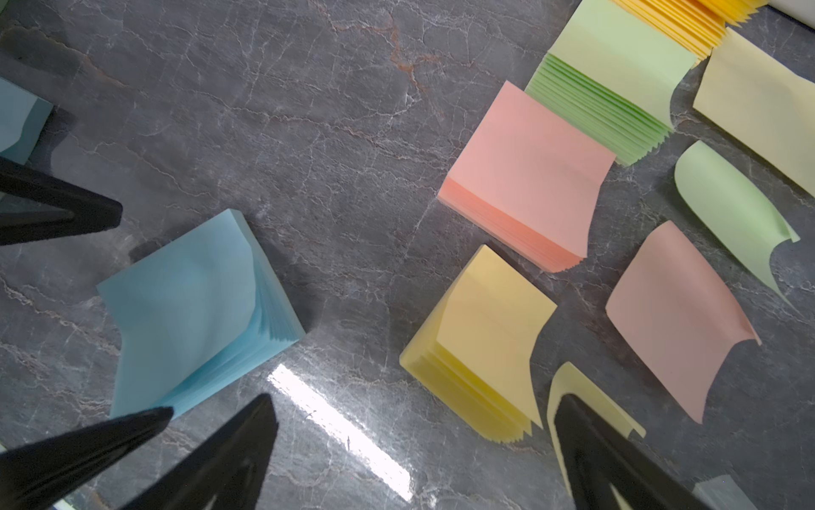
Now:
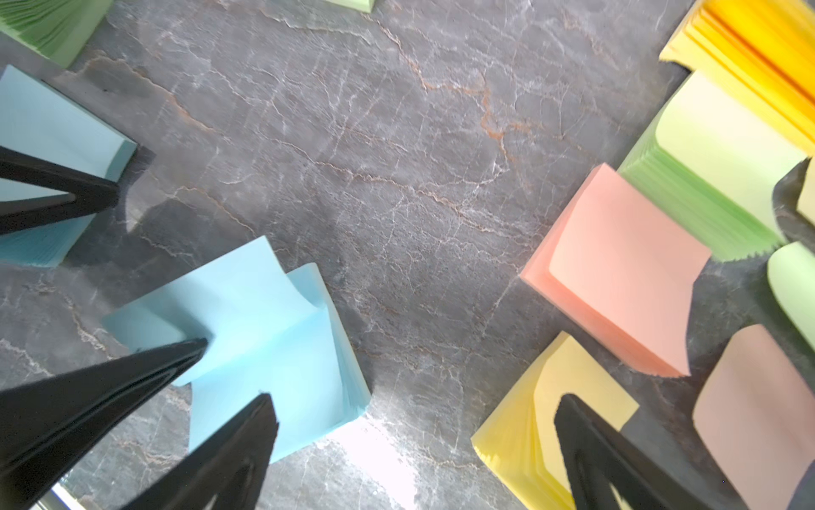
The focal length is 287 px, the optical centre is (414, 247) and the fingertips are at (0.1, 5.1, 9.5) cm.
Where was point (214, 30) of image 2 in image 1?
out of view
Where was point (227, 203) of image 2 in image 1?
[147, 154]
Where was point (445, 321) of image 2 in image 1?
[368, 247]
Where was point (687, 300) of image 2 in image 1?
[594, 199]
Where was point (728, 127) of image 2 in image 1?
[626, 40]
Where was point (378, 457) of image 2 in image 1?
[310, 382]
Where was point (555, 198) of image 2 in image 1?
[467, 122]
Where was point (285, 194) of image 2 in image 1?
[204, 140]
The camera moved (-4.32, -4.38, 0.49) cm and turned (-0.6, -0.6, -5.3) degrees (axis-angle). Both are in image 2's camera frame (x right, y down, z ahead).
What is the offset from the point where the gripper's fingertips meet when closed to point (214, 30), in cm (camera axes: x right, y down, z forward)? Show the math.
Match in image 1: out of view, so can't triangulate
Depth ≈ 17.6 cm
Right of the camera ≈ -12.4 cm
Down from the camera ≈ -12.4 cm
Offset = (right, down, depth) - fingertips = (-12.4, -12.4, 17.6) - (0.1, 5.1, 9.5) = (-12.5, -17.5, 8.1) cm
Between the fingers? no
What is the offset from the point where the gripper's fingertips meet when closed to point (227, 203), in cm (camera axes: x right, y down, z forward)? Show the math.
Match in image 1: (147, 154)
Lens distortion: small
Corrected for the turn = (147, 154) rotated by (0.6, 0.6, 5.3) degrees = (161, 128)
Shift in y = 128 - 203 = -75 px
Pixels from centre = 128 - 247 = -119 px
Depth = (focal length * move down - pixels from centre * move ahead) / shift = (287 * (-4.38) - (-119) * 0.49) / (-75) = (-1257.06 - (-58.31)) / (-75) = -1198.75 / (-75) = 16.0 cm
Right of the camera ≈ -10.5 cm
Down from the camera ≈ -2.3 cm
Offset = (right, down, depth) - fingertips = (-10.5, -2.3, 16.0) - (0.1, 5.1, 9.5) = (-10.6, -7.4, 6.5) cm
Between the fingers? no
